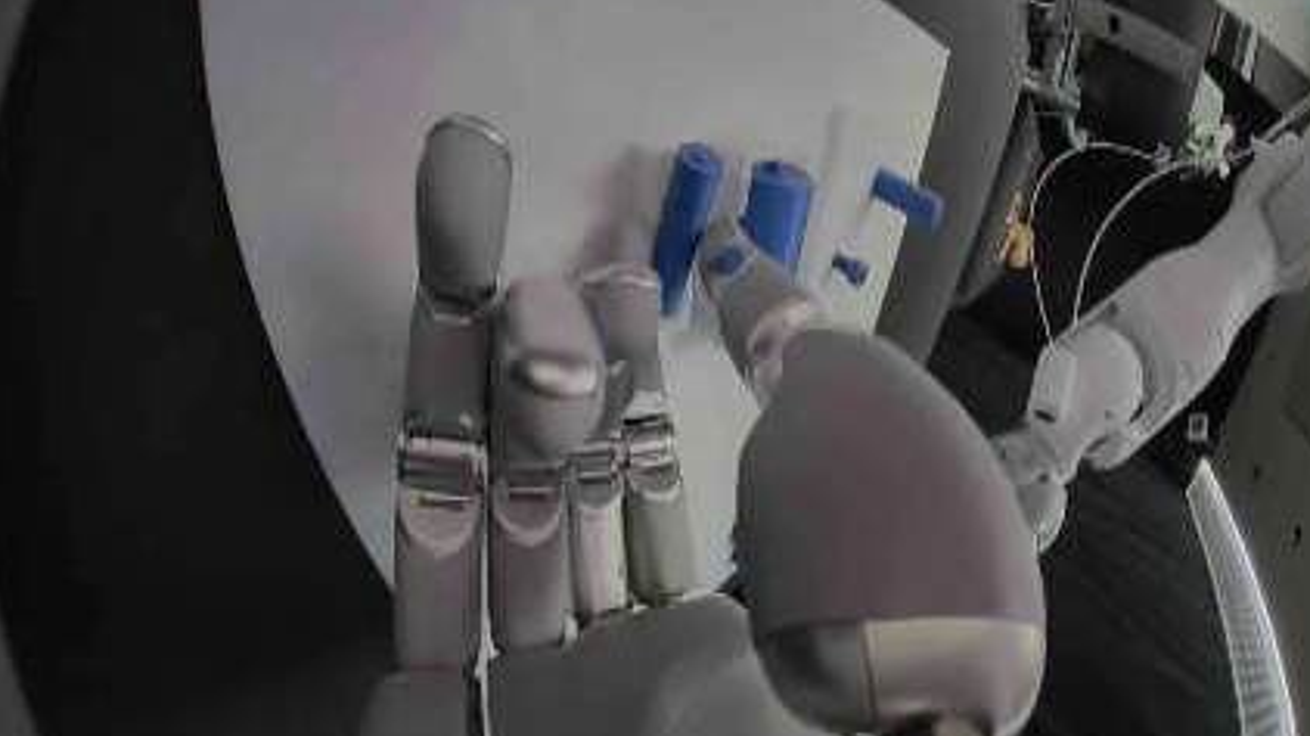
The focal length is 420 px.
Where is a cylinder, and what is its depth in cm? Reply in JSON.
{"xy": [777, 203], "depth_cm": 14.1}
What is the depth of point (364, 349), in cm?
9.3
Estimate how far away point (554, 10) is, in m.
0.091
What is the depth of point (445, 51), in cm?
7.9
